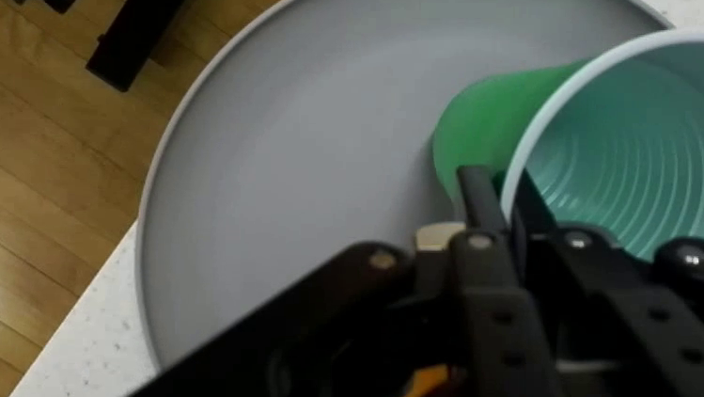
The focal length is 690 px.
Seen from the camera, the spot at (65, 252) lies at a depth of 1211 mm.
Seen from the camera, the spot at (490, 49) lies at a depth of 279 mm.
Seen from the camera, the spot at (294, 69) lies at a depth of 278 mm.
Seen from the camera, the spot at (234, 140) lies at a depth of 285 mm.
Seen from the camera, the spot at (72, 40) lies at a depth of 1120 mm.
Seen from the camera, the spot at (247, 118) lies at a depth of 282 mm.
